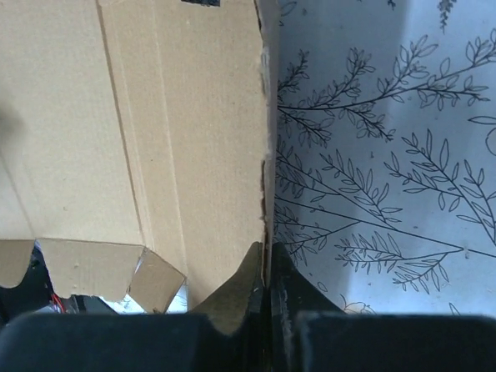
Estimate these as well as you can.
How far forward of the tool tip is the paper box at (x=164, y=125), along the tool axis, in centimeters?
Approx. 5.6 cm.
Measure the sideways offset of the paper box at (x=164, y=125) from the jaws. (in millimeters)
Maybe 50 mm left.
